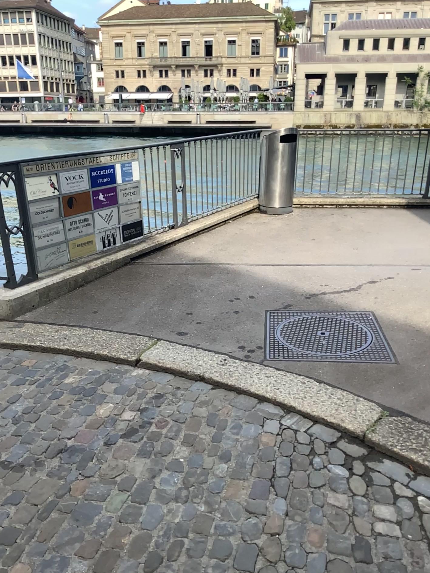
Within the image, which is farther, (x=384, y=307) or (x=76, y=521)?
(x=384, y=307)

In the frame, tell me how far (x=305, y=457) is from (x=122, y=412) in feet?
3.37

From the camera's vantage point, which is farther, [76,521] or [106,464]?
[106,464]

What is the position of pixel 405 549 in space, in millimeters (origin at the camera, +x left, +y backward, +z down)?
(-704, -1805, 971)

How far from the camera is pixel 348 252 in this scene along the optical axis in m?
4.84

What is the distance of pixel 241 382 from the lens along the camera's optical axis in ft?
9.61

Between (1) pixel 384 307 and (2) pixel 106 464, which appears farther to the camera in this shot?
(1) pixel 384 307

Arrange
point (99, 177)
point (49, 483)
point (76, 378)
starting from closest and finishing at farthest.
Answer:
point (49, 483)
point (76, 378)
point (99, 177)

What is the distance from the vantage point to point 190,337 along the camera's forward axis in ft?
11.5

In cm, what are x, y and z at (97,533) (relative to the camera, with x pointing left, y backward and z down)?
(45, -188, 95)

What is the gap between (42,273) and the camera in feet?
14.0

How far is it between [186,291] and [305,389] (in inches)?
68.1

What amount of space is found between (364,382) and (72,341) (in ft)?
6.65

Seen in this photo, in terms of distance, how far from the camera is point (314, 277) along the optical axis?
4413mm

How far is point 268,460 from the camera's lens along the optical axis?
2283 millimetres

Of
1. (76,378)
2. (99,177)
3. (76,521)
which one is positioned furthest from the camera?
(99,177)

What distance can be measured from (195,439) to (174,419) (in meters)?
0.22

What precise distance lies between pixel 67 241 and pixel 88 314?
0.97m

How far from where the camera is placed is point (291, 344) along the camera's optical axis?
3338 millimetres

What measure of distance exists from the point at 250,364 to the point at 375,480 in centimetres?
112

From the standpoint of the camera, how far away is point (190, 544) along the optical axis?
182cm

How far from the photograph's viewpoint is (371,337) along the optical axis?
3.37 m

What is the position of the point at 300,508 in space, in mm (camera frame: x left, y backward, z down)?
(-350, -1993, 906)
